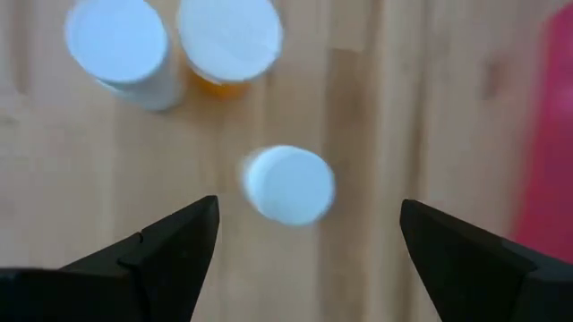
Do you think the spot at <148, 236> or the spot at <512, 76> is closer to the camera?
spot at <148, 236>

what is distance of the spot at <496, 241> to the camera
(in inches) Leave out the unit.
2.9

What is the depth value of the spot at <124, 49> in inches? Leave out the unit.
4.5

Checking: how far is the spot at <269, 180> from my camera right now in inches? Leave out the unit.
5.1

